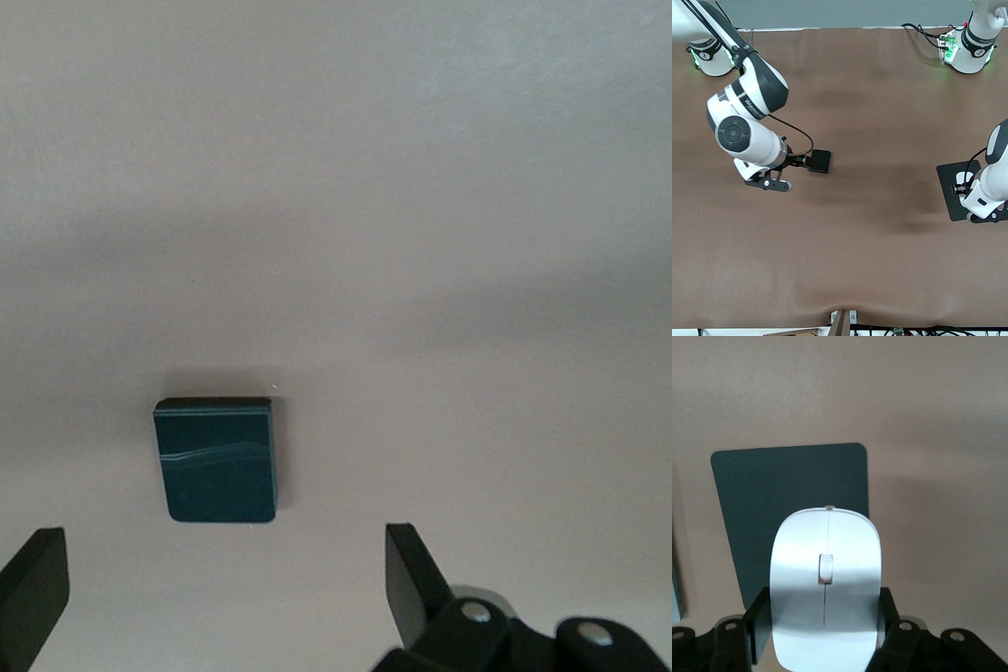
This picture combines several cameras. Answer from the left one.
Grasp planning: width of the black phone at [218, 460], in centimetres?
Approximately 7.2 cm.

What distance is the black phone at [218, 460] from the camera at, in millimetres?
Approximately 331 mm.

